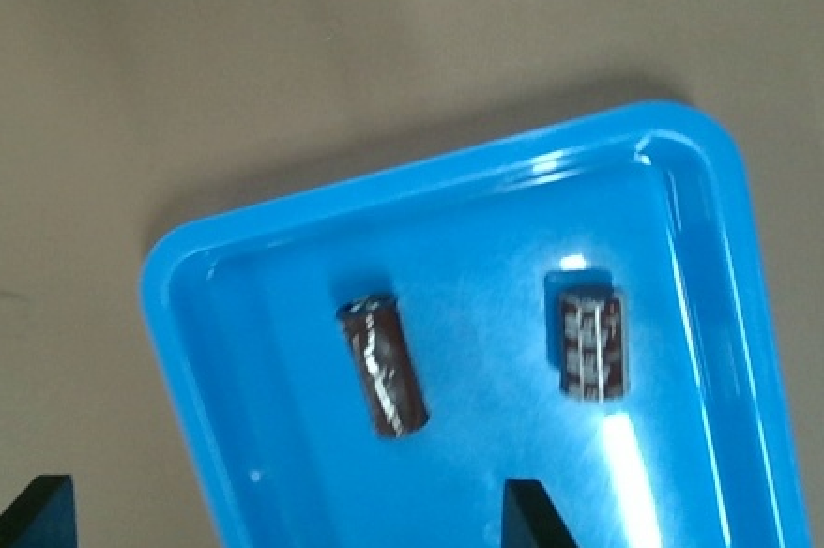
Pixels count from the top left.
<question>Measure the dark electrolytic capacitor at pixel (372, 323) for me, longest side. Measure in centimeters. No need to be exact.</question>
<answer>7 centimeters</answer>
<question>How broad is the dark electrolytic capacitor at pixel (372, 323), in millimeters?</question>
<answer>25 millimeters</answer>
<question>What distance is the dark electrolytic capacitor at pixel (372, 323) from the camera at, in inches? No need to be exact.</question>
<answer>13 inches</answer>
